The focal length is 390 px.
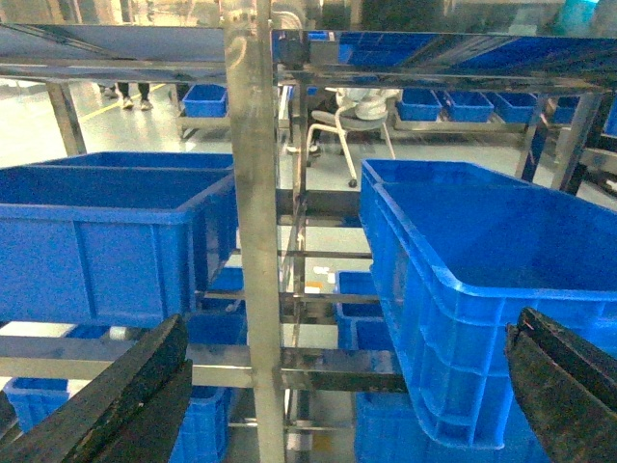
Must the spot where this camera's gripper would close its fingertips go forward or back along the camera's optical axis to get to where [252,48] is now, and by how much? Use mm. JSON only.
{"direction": "forward", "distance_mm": 203}

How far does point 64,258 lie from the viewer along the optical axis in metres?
0.51

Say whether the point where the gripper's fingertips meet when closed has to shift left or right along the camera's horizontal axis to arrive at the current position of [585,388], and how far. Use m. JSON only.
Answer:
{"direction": "right", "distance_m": 0.043}

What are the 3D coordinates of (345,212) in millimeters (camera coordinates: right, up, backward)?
(95, 87, -1229)

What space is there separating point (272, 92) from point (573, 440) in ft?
1.01

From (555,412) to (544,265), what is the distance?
735 mm

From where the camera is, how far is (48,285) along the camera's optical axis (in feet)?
1.71

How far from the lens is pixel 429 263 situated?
0.35 metres

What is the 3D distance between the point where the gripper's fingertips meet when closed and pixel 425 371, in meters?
0.32

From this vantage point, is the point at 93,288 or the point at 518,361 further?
the point at 93,288

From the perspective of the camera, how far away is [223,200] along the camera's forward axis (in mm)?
690

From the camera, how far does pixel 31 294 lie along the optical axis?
20.81 inches

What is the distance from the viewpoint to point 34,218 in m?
0.48

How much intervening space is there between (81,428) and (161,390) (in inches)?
0.84

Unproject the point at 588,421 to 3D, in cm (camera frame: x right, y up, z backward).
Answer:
(5.1, -3.4, -7.1)

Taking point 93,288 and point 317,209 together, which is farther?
point 317,209

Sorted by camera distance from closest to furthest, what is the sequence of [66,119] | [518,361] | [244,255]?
[518,361], [244,255], [66,119]

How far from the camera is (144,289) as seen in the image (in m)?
0.52

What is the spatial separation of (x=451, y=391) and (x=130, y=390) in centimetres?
32.7

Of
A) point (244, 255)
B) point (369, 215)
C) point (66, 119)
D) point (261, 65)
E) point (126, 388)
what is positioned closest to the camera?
point (126, 388)

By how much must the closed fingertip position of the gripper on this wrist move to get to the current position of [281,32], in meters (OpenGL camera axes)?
(-0.036, 0.188, -0.208)

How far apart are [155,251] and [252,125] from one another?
0.24 meters

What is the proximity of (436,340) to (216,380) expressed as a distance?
0.956ft

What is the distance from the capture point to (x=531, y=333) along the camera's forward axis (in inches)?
3.52

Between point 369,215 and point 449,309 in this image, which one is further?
point 369,215

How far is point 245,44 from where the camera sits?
0.991 feet

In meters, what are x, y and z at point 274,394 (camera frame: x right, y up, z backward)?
(-0.054, -0.204, -0.513)
